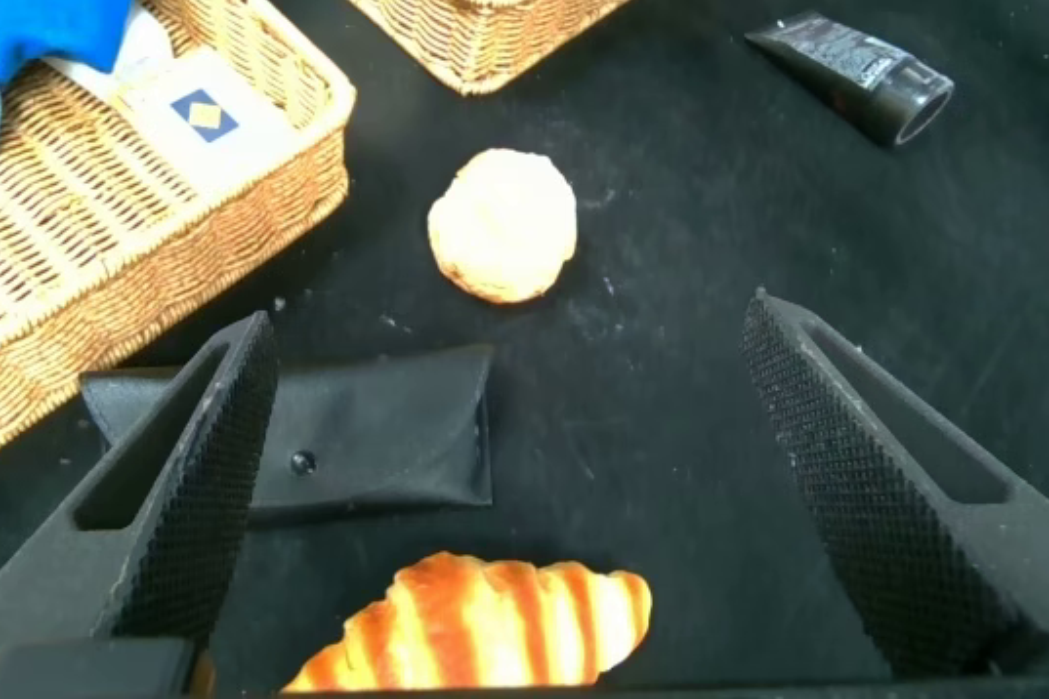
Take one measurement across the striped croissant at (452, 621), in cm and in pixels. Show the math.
Actual size ~ 12.6 cm
Endpoints: (345, 624), (651, 616)
Size in pixels = sqrt((651 - 345)**2 + (624 - 616)**2) = 306 px
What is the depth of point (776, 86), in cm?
44.8
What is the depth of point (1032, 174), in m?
0.452
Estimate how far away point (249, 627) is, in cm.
25.4
